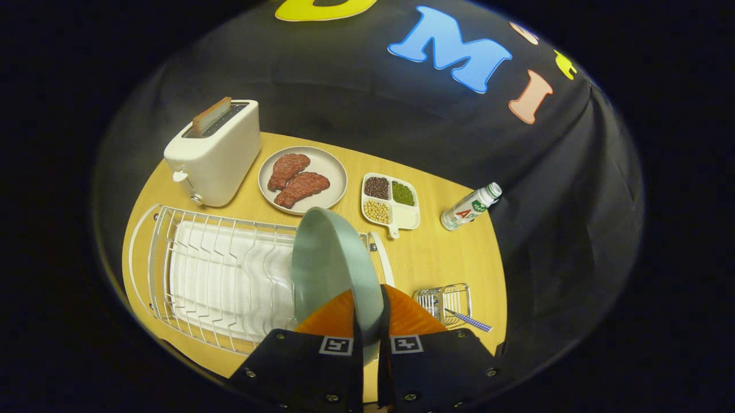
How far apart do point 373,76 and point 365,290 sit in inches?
20.61

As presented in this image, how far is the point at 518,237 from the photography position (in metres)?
0.709

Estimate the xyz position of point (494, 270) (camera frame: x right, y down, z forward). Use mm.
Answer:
(380, 203, 476)

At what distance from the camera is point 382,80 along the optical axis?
36.9 cm

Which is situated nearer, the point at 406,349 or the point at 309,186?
the point at 406,349

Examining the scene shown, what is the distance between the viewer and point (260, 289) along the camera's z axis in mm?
247

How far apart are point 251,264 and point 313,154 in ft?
1.079

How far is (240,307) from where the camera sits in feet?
0.708

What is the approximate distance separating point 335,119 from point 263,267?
0.483m

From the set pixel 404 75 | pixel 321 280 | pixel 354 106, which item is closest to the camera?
pixel 321 280

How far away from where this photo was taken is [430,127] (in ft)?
1.713

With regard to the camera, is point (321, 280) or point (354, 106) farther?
point (354, 106)

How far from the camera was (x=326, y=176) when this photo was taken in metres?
0.425

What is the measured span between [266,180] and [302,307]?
300 millimetres

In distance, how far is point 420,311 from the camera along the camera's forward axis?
0.305 ft

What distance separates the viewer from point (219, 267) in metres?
0.233

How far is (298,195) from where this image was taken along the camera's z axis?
1.180 feet

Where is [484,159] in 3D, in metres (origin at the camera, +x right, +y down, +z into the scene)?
(0.447, -0.252, 0.629)

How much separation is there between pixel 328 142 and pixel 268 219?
14.71 inches

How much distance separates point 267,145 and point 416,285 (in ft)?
1.771

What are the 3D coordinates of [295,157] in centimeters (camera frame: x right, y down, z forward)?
(-18.5, -15.6, 40.7)

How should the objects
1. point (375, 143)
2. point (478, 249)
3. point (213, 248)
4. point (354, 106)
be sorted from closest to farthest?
point (213, 248), point (354, 106), point (478, 249), point (375, 143)

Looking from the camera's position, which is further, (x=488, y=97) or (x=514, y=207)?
(x=514, y=207)
